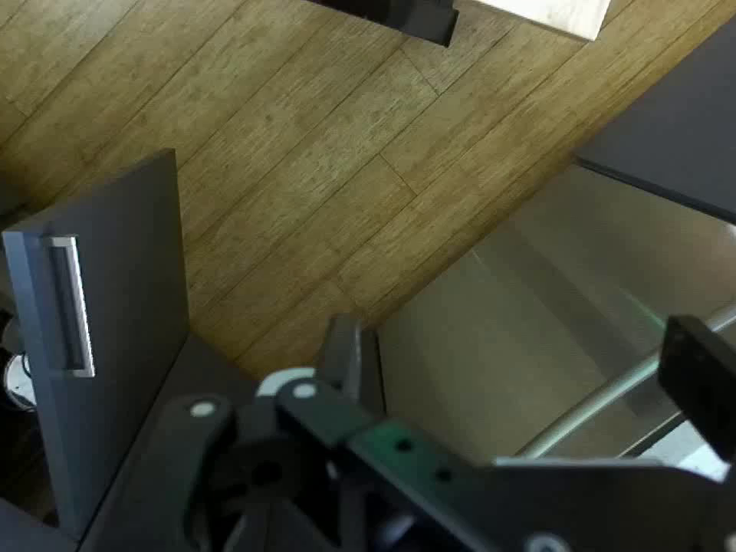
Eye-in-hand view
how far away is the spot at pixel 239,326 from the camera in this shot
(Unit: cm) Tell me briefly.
Approximately 140 centimetres.
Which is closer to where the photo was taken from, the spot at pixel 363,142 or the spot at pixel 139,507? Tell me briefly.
Closer: the spot at pixel 139,507
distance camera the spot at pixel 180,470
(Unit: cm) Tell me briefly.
9 centimetres or so.
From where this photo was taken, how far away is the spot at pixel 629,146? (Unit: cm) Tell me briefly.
Close to 116 centimetres.
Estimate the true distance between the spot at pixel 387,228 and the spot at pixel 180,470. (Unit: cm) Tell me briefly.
It comes to 127 centimetres.
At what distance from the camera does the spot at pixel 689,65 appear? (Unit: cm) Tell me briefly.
Estimated at 124 centimetres.
